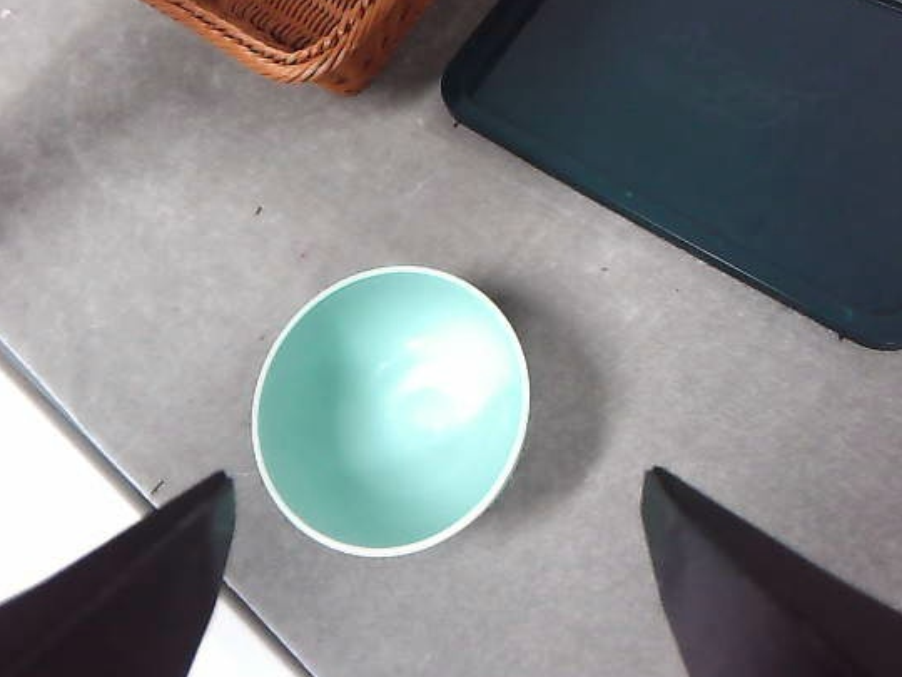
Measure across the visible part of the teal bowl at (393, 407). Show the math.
Physical size ≈ 12.1 cm
Opposite edges: (390, 268), (390, 555)
Apparent size = 555 - 268 = 287 px
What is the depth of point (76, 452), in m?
0.408
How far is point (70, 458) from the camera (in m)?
0.407
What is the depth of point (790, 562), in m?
0.089
